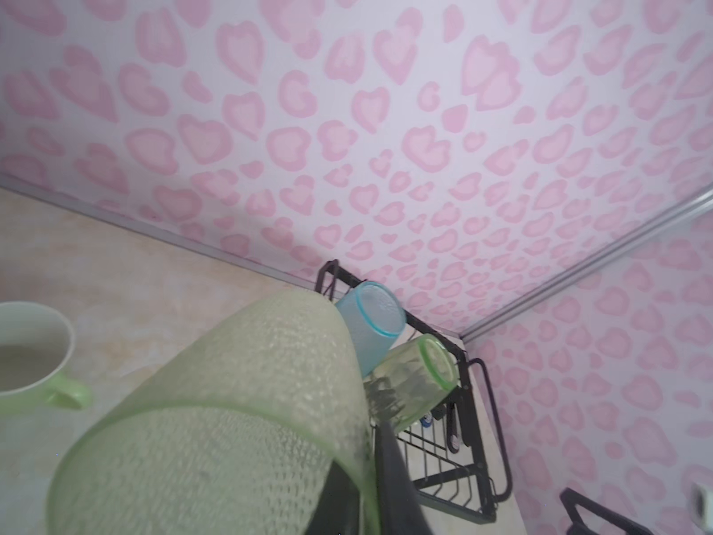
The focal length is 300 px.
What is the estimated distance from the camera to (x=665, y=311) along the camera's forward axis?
0.661 meters

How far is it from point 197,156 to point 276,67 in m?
0.180

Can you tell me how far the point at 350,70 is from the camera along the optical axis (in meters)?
0.410

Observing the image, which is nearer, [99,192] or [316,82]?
[316,82]

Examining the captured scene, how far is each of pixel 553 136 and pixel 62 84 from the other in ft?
2.391

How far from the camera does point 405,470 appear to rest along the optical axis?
7.2 cm

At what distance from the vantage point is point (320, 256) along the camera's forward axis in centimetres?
66.3

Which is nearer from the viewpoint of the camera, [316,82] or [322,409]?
[322,409]

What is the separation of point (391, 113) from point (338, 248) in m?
0.284

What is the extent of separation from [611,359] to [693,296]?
20.5 cm

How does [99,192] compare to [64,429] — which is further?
[99,192]

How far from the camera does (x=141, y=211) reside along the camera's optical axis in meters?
0.527

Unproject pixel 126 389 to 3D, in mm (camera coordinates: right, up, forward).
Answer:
(-293, -147, 392)

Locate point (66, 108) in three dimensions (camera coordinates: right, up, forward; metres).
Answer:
(-0.376, 0.194, 0.400)

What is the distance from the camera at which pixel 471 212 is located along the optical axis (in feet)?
2.061

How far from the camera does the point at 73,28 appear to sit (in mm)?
344

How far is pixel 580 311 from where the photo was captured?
79.2cm
